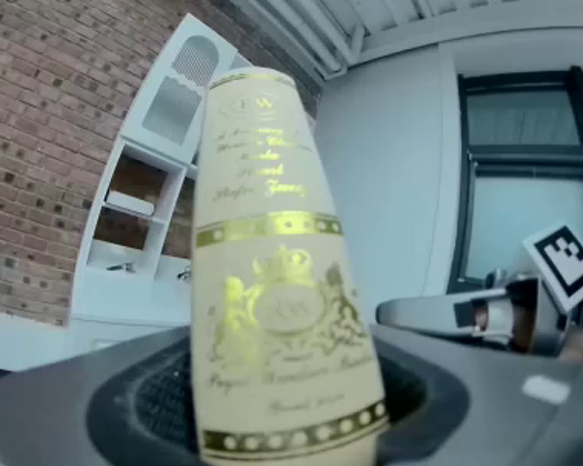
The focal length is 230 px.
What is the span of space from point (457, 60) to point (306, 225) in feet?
7.085

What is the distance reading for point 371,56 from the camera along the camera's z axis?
157.1 centimetres

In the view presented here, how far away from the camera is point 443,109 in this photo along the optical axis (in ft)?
3.983

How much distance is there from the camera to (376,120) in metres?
1.544

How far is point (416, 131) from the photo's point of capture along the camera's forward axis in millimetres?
1340

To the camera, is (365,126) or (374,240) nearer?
(374,240)

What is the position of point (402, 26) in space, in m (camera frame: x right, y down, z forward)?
(0.936, -1.639, 1.371)

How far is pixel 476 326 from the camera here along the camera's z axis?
15.4 centimetres

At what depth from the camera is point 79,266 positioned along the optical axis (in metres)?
0.629

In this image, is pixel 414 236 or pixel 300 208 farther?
pixel 414 236

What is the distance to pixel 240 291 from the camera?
69 millimetres

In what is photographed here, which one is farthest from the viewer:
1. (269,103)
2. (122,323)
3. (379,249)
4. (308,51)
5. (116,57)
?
(308,51)

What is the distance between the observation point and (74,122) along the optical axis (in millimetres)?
724

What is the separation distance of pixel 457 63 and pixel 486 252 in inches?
55.38

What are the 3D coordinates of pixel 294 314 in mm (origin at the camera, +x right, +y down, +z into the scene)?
(1, 24, 66)

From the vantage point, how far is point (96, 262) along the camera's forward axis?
0.728m

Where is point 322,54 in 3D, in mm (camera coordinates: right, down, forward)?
(256, -1359, 1474)

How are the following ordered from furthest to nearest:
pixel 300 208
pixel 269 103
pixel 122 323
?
pixel 122 323 > pixel 269 103 > pixel 300 208

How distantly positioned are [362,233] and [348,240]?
10.3 centimetres

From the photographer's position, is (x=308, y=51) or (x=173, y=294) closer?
(x=173, y=294)

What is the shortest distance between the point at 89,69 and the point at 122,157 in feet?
1.543

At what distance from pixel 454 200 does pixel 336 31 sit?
4.458ft

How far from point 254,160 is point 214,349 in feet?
0.227
